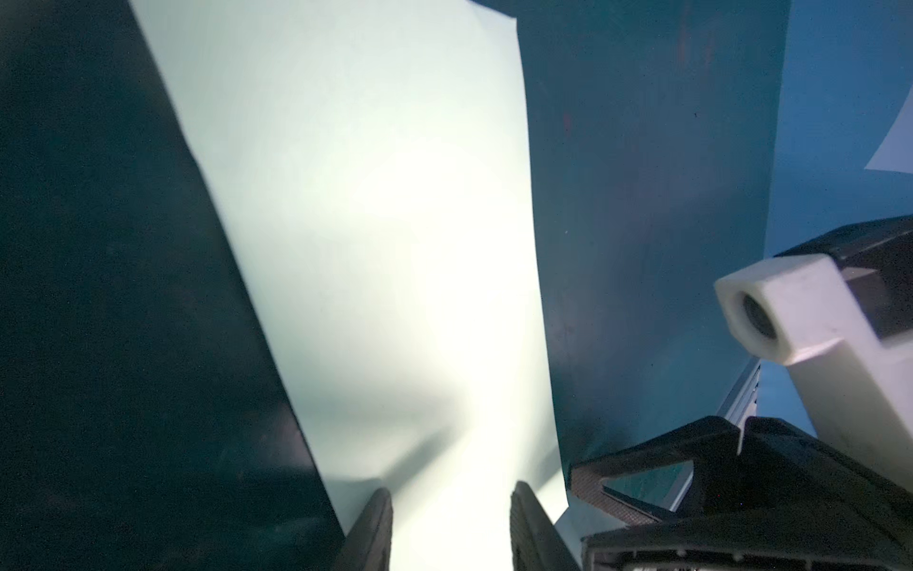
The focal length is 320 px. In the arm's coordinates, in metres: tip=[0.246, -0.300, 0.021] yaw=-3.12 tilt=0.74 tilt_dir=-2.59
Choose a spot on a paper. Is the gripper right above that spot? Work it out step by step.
Paper: at (350, 110)
Where the gripper would land: (424, 466)
Offset right in the picture ≈ -0.022 m
Offset up in the picture ≈ 0.095 m
Picture right, in the arm's axes = (cos(yaw), sin(yaw)) = (cos(-3.12), sin(-3.12)) = (-1.000, -0.022)
Picture up, in the arm's axes = (-sin(yaw), cos(yaw)) = (0.022, -1.000)
Move = offset right · picture right + offset up · picture up = -0.022 · (-1.000, -0.022) + 0.095 · (0.022, -1.000) = (0.024, -0.095) m
Goal = tip + move = (0.246, -0.300) + (0.024, -0.095) = (0.270, -0.395) m
Length of the move = √(0.024² + (-0.095)²) = 0.098 m
Lined up (within 0.02 m)? 0.098 ≥ 0.02, so no
